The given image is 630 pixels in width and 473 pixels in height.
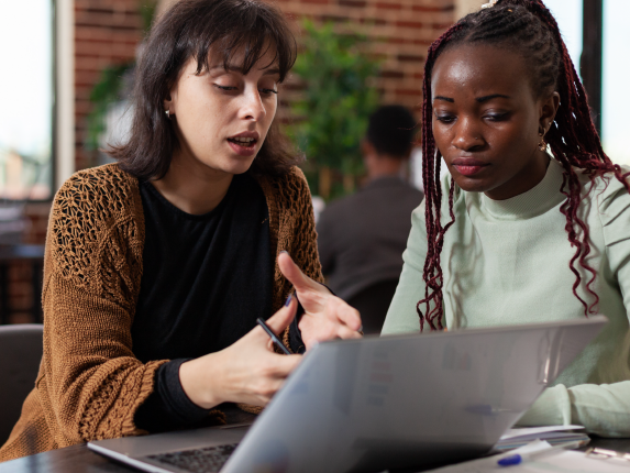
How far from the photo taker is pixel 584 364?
1126 mm

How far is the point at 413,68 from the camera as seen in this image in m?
4.73

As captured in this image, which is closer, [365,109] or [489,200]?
[489,200]

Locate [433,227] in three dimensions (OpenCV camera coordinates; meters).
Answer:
(0.18, -0.01, 1.27)

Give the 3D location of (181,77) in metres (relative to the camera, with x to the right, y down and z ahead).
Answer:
(-0.20, -0.24, 1.26)

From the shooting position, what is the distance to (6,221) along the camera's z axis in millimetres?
4879

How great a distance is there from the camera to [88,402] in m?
1.01

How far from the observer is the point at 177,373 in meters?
0.98

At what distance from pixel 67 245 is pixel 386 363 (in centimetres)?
61

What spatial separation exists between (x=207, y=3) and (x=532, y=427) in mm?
758

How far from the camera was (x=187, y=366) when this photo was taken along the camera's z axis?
38.1 inches

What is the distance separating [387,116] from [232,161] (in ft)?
6.48

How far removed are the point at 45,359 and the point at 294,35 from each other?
64cm

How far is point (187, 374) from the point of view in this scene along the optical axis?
0.96 meters

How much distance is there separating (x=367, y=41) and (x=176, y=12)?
3.37 m

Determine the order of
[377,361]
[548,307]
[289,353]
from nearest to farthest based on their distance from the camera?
[377,361] → [289,353] → [548,307]

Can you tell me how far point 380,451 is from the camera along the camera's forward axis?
78cm

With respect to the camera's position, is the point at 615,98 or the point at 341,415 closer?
the point at 341,415

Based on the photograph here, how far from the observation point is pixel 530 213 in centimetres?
118

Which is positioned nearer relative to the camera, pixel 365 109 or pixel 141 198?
pixel 141 198

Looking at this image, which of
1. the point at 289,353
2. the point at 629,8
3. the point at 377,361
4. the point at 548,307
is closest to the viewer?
the point at 377,361

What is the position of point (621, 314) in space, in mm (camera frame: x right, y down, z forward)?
(404, 102, 1136)

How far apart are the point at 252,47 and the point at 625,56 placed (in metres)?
3.25
